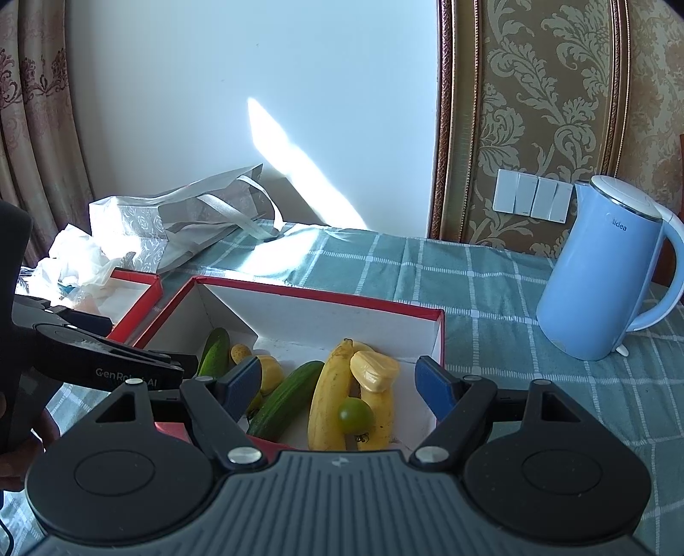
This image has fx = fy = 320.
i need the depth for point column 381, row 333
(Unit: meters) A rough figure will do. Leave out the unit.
0.36
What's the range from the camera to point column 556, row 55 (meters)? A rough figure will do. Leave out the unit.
0.37
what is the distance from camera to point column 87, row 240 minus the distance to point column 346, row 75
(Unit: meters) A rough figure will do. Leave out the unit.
-0.12
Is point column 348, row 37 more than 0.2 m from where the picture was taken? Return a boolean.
true
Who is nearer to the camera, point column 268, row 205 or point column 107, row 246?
point column 107, row 246
